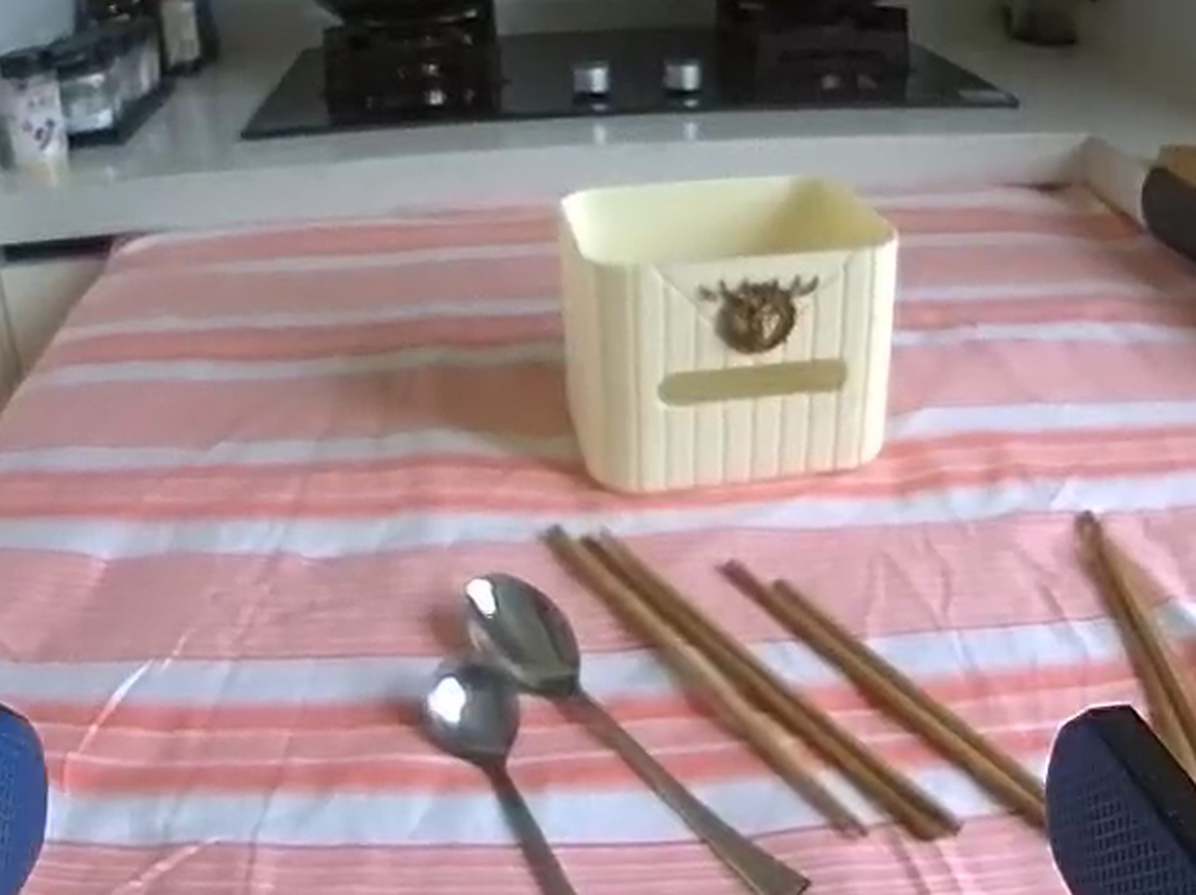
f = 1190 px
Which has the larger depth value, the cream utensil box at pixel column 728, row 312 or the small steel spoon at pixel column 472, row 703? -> Seen from the camera, of the cream utensil box at pixel column 728, row 312 and the small steel spoon at pixel column 472, row 703 the further one is the cream utensil box.
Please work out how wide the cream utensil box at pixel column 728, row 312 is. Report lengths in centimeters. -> The physical width of the cream utensil box at pixel column 728, row 312 comes out to 16.6 cm.
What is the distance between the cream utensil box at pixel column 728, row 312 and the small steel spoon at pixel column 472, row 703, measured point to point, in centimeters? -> The real-world distance between the cream utensil box at pixel column 728, row 312 and the small steel spoon at pixel column 472, row 703 is approximately 22.7 cm.
